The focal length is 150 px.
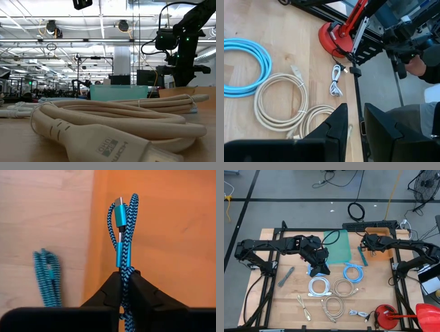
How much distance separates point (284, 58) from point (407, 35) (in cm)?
57.5

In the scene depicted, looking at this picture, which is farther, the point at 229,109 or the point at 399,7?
the point at 399,7

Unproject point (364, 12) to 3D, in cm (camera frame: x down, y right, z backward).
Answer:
(-27.3, 12.9, -57.4)

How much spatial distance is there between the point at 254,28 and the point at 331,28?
23.8cm

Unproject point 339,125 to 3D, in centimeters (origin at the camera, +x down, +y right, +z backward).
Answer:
(2.2, 0.4, -7.0)

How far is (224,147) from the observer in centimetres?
3.8

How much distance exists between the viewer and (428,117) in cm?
63.0

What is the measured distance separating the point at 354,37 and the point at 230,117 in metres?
0.513

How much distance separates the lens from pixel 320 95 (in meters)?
0.449

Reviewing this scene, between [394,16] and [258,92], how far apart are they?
2.437 meters

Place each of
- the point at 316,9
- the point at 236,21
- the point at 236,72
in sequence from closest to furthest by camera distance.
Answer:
the point at 236,72, the point at 236,21, the point at 316,9

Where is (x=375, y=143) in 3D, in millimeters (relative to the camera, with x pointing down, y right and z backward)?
(35, 24, -80)

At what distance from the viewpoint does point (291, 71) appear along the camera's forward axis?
1.405 ft

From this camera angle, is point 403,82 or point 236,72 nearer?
point 236,72

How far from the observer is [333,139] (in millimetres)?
57

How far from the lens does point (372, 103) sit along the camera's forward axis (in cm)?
189.2

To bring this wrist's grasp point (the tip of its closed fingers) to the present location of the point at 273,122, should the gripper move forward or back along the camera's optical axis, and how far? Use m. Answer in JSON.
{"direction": "forward", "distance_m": 0.232}

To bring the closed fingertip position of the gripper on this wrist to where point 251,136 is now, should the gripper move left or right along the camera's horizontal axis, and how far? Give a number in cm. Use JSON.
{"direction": "left", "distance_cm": 18.7}

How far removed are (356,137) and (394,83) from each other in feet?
7.018

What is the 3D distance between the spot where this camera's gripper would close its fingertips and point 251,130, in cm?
29.6

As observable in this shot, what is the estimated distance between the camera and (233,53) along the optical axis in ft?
1.188

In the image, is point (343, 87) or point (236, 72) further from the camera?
point (343, 87)

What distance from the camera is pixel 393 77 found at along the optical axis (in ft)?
7.962

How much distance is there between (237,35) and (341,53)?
0.313 meters

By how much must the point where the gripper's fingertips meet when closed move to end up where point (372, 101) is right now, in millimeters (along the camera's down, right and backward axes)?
(258, 527, -1799)

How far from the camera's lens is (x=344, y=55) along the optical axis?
55.6cm

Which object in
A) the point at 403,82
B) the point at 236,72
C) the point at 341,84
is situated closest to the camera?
the point at 236,72
